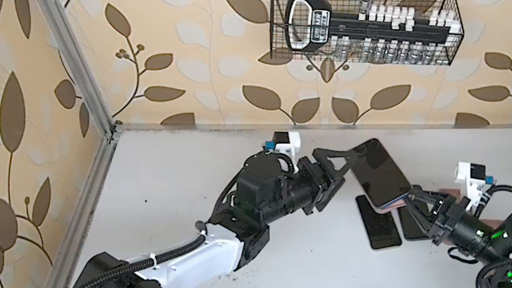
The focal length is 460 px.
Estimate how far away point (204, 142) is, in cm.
122.2
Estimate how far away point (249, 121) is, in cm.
125.1
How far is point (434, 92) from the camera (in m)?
1.17
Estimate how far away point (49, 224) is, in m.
0.98
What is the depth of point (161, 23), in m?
1.02
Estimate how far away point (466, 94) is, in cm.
117.8
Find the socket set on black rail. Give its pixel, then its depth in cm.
(378, 29), 83.8 cm
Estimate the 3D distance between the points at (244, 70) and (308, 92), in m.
0.17
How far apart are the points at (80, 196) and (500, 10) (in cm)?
107.4
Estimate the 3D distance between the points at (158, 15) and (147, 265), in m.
0.69
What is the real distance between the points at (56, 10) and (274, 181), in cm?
68.2
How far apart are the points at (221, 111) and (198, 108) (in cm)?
5.9
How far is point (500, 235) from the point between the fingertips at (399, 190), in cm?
18.4
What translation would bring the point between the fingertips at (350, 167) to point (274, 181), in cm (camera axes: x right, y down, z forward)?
-12.7, 2.3, -14.5
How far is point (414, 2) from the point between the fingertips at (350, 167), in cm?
40.2
